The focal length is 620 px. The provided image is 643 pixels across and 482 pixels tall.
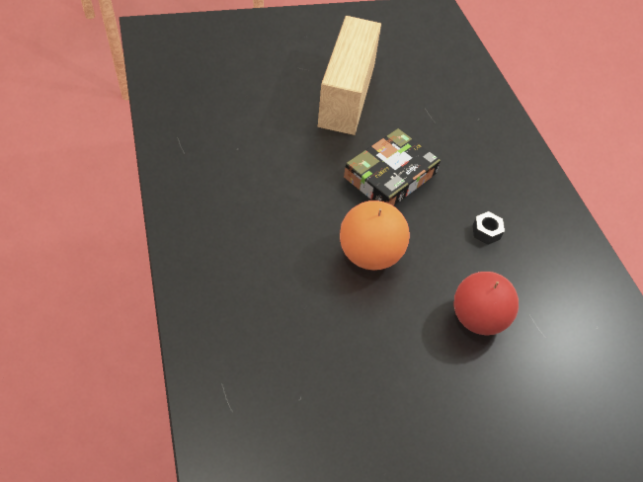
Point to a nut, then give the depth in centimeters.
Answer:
[490,222], 72.8 centimeters

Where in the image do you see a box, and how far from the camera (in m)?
(391,168), 0.743 m

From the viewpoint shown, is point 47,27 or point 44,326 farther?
point 47,27

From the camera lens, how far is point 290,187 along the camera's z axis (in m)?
0.748

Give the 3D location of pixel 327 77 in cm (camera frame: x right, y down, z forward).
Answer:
(0.8, -20.2, 76.0)

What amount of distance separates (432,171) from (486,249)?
0.400 feet

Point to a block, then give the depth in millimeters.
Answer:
(349, 75), 765 millimeters

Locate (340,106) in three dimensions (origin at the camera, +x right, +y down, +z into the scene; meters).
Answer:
(0.024, -0.170, 0.774)

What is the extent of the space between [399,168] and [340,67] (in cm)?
15.1

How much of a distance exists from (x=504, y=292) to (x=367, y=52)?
37.2cm

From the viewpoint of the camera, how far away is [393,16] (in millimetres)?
974

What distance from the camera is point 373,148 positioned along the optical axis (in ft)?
2.494

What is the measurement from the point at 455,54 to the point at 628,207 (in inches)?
36.32

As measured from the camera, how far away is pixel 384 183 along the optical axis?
72.8 centimetres

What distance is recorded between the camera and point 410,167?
2.447 ft

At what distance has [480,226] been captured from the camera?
71.1 centimetres

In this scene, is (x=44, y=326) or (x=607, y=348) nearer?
(x=607, y=348)

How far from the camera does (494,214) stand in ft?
2.373

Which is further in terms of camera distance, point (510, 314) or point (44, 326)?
point (44, 326)

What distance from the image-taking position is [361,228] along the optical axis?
638mm
